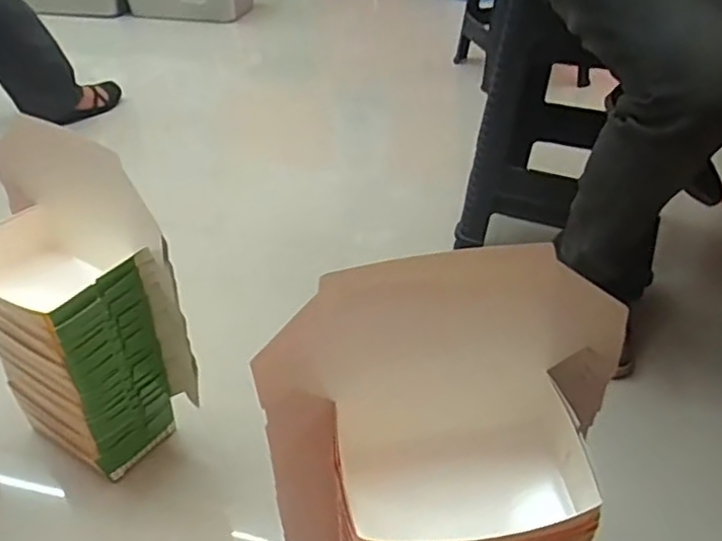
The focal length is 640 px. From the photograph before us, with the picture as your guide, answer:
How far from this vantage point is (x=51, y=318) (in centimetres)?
67.3

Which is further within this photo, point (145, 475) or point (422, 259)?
point (145, 475)

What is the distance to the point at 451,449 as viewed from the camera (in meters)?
0.521

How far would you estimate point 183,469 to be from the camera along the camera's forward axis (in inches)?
33.87

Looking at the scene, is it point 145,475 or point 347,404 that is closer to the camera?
point 347,404

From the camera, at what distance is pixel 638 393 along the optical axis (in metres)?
0.958

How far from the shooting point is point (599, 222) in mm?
912

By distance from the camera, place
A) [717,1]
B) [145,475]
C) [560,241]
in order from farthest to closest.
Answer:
[560,241] > [145,475] > [717,1]

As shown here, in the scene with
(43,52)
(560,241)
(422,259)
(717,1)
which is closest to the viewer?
(422,259)

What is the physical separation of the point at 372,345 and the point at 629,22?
0.559 metres

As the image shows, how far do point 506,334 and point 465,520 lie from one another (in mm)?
157

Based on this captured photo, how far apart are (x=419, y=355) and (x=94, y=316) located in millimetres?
396

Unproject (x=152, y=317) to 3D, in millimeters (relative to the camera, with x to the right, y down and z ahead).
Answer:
(-258, 59, 797)

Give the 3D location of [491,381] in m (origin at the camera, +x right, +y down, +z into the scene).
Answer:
(0.105, 0.090, 0.512)

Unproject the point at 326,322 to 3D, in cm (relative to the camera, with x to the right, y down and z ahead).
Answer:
(-2.5, 3.8, 46.3)

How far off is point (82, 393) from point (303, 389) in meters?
0.381

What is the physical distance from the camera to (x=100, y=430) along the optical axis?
786 mm

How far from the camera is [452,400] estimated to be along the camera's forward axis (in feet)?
1.693

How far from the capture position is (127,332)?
2.472 ft

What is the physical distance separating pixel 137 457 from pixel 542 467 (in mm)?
559

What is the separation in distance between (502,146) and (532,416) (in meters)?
0.732

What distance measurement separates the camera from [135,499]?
0.824 metres

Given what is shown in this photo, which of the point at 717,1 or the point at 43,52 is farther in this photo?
the point at 43,52
